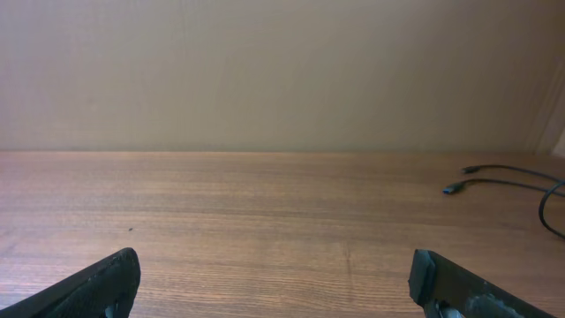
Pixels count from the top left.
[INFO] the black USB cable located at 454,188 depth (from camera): 477 millimeters
